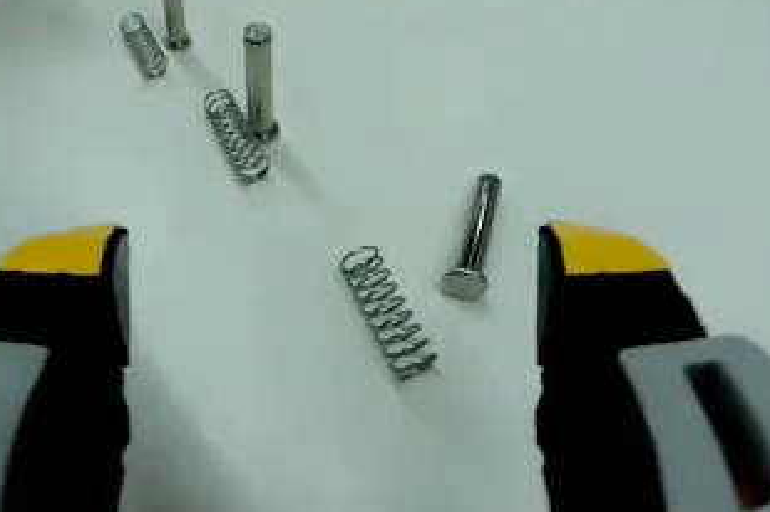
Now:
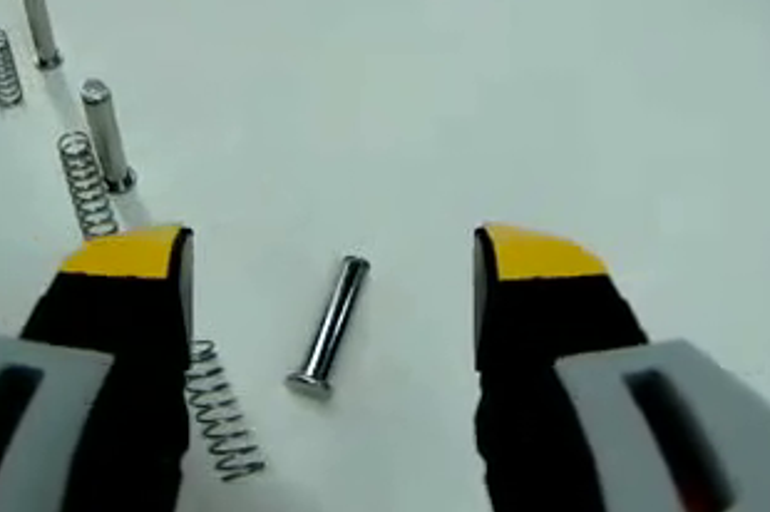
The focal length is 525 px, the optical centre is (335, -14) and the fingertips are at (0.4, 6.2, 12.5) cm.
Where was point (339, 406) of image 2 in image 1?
[490, 306]
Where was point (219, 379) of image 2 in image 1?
[387, 278]
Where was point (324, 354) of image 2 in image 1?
[477, 252]
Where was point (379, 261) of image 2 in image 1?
[508, 182]
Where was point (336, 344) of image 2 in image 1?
[485, 246]
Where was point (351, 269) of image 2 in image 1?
[489, 184]
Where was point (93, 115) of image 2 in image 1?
[252, 58]
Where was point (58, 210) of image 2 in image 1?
[208, 159]
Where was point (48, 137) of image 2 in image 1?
[191, 101]
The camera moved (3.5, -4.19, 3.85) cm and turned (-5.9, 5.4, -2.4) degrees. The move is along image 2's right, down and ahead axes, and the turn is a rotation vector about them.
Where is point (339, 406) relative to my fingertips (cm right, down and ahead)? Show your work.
In image 1: (490, 306)
Lens distortion: too large to triangulate
Depth ≈ 13.6 cm
Right of the camera ≈ 0.1 cm
Down from the camera ≈ 14.2 cm
Offset = (right, down, depth) - fingertips = (0.1, 14.2, 13.6) - (0.4, 6.2, 12.5) = (-0.3, 8.0, 1.1) cm
Between the fingers? no
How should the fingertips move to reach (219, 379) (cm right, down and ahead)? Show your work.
In image 1: (387, 278)
Lens distortion: too large to triangulate
Depth ≈ 13.9 cm
Right of the camera ≈ -3.9 cm
Down from the camera ≈ 13.3 cm
Offset = (right, down, depth) - fingertips = (-3.9, 13.3, 13.9) - (0.4, 6.2, 12.5) = (-4.3, 7.1, 1.4) cm
Between the fingers? no
